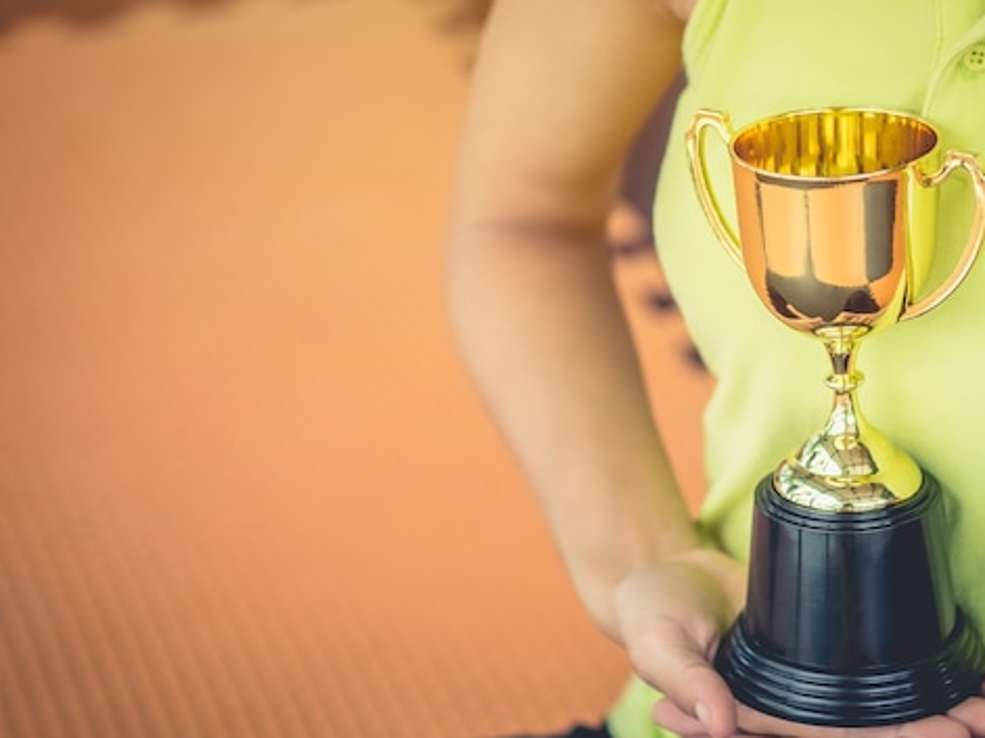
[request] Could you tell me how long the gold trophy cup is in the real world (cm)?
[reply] 22 cm
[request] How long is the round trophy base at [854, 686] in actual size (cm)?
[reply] 9 cm
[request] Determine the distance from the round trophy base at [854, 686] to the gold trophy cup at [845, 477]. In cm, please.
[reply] 8 cm
